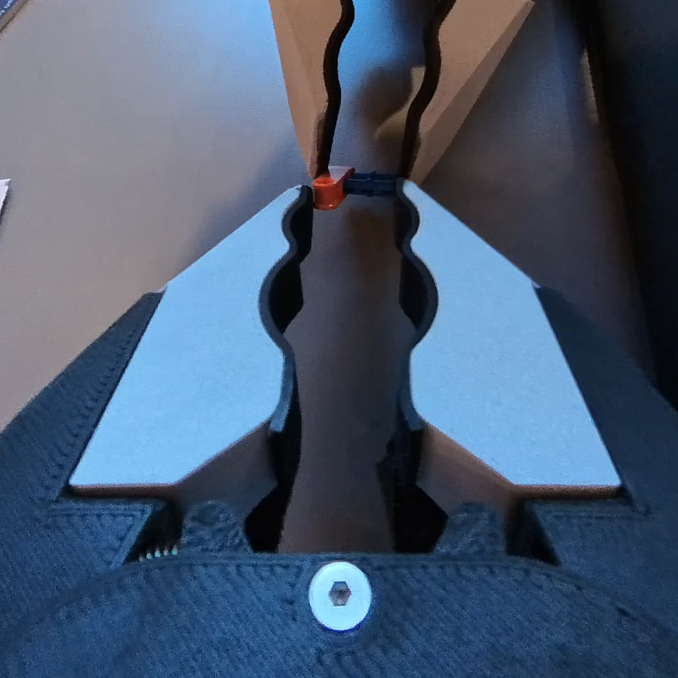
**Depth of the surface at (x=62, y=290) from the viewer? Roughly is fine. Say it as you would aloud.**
Twenty centimetres.

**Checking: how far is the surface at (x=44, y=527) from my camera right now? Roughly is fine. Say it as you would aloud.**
Seven centimetres.

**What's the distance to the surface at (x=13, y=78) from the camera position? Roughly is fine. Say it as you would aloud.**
Twenty-four centimetres.

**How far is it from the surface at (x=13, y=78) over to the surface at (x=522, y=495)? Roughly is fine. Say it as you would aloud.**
Twenty-nine centimetres.

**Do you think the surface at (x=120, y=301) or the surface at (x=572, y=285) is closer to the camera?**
The surface at (x=572, y=285).

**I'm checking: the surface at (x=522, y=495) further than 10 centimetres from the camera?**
No.

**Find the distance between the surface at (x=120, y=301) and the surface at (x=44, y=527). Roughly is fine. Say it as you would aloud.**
Fourteen centimetres.

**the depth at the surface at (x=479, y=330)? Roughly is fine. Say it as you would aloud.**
Nine centimetres.

